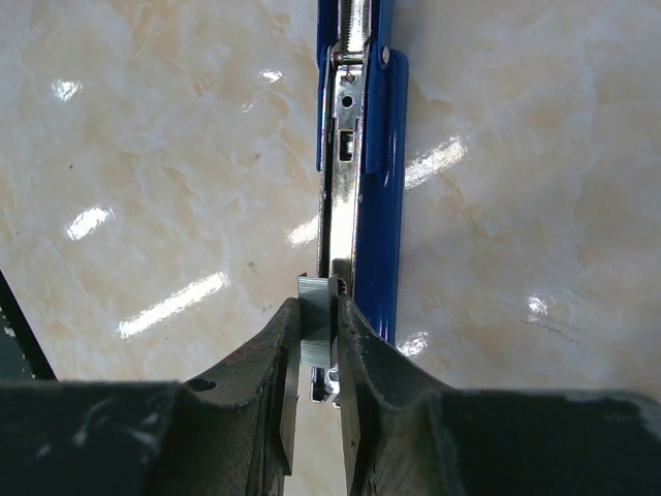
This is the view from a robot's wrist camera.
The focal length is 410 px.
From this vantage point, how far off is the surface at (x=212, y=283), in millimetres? 218
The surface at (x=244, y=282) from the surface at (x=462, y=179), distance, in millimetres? 118
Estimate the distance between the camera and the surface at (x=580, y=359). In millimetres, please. 159
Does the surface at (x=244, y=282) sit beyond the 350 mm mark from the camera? No
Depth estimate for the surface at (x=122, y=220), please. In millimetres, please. 233
